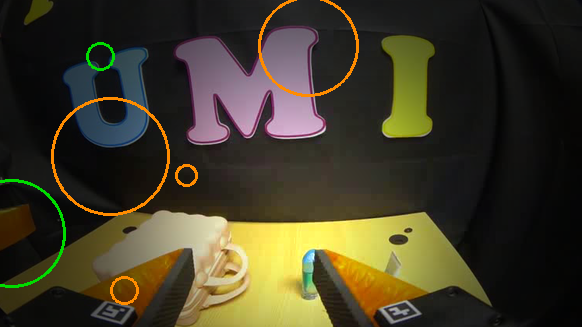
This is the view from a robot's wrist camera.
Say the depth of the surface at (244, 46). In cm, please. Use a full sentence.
The distance between the lens and the surface at (244, 46) is 53.4 cm.
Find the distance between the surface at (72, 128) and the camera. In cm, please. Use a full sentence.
As far as I can tell, the surface at (72, 128) is 56.8 cm from the camera.
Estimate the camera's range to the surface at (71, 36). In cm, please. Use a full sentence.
In this image, the depth of the surface at (71, 36) is roughly 45.0 cm.
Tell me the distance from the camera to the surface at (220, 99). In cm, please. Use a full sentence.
The surface at (220, 99) appears at a camera distance of 58.1 cm.
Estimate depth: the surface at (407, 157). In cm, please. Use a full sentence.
As far as I can tell, the surface at (407, 157) is 67.4 cm from the camera.
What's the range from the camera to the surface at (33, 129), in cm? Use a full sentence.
The surface at (33, 129) is at a depth of 51.8 cm.
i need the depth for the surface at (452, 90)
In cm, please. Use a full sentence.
The surface at (452, 90) sits 60.2 cm from the camera.
